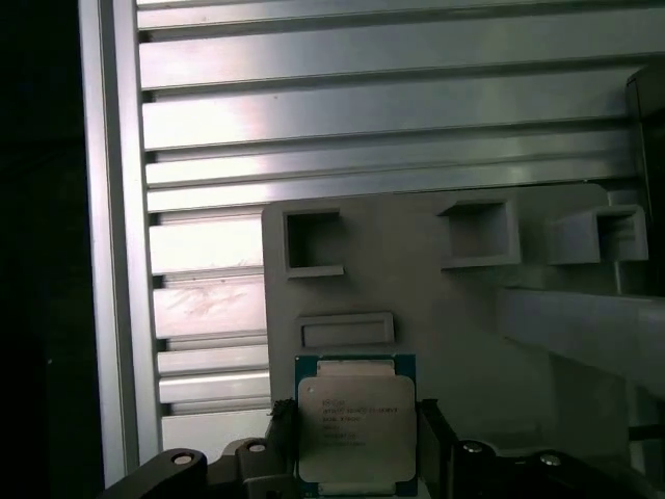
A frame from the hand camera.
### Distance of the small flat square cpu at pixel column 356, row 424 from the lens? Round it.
15 centimetres.

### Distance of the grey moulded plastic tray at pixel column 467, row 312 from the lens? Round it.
25 centimetres.

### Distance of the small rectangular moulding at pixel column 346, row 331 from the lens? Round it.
24 centimetres.

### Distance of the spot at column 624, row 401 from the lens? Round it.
25 centimetres.

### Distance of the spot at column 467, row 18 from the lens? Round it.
27 centimetres.

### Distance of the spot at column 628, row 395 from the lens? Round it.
26 centimetres.

